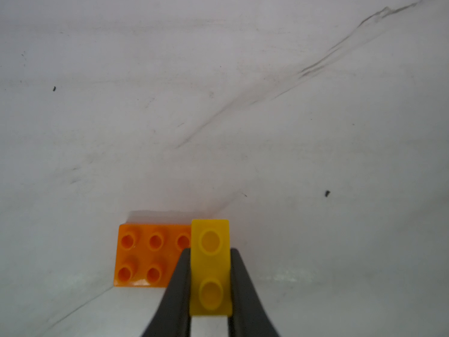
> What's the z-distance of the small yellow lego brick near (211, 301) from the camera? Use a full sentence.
The small yellow lego brick near (211, 301) appears at a camera distance of 75 millimetres.
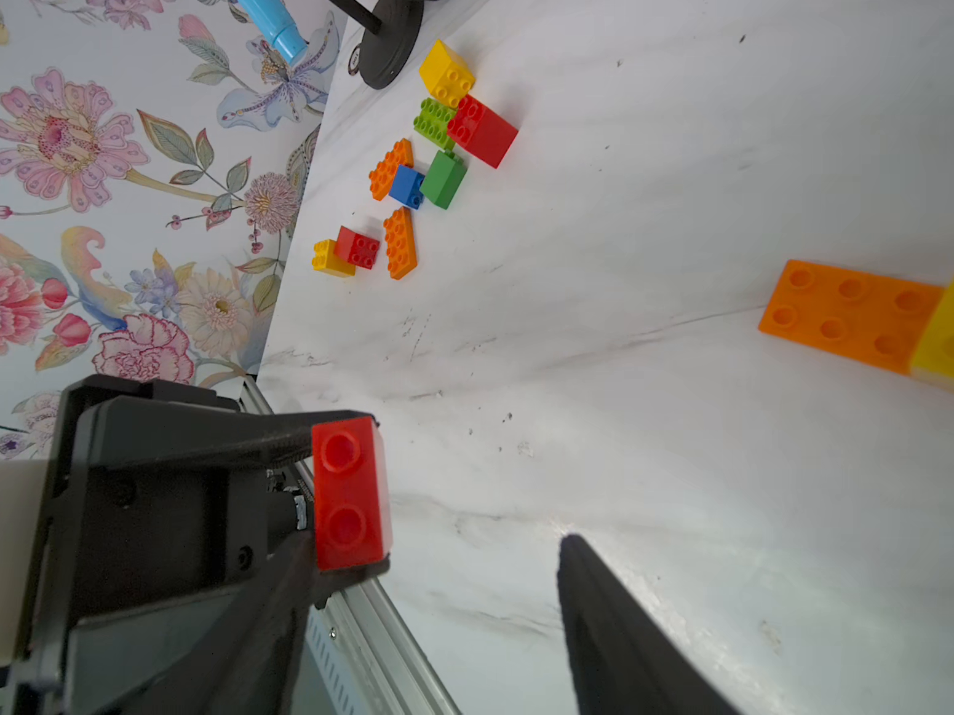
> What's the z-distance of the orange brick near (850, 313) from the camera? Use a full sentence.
The orange brick near (850, 313) appears at a camera distance of 163 millimetres.
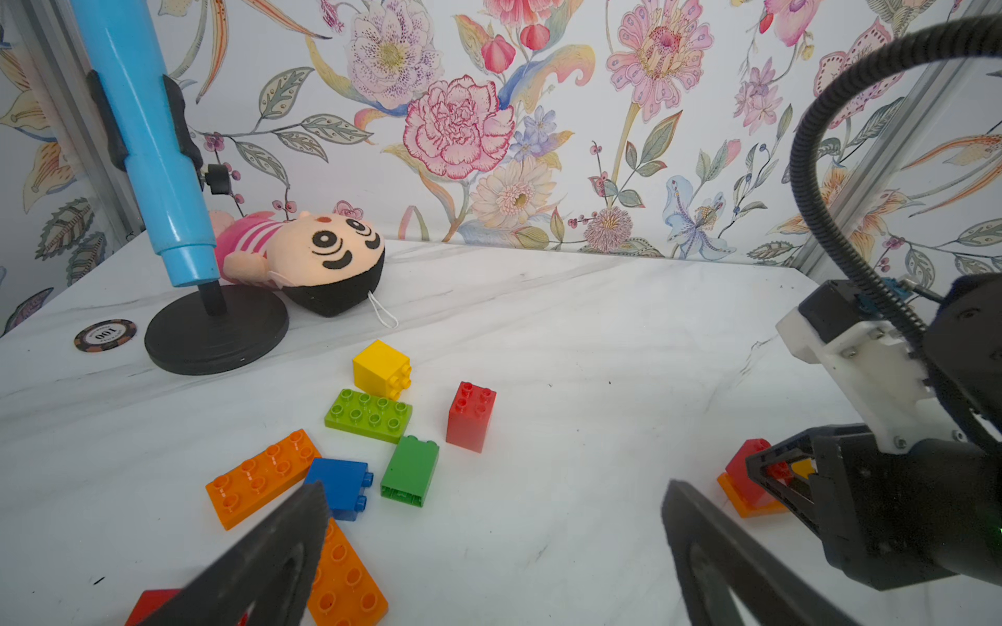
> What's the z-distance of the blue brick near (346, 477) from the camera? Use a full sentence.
The blue brick near (346, 477) appears at a camera distance of 242 millimetres.
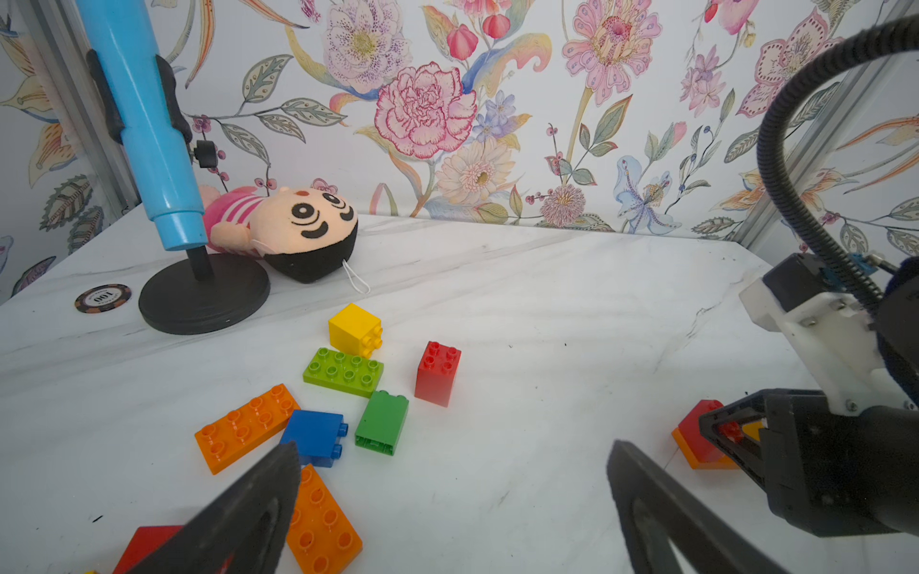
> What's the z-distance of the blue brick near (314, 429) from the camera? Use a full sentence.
The blue brick near (314, 429) appears at a camera distance of 239 millimetres.
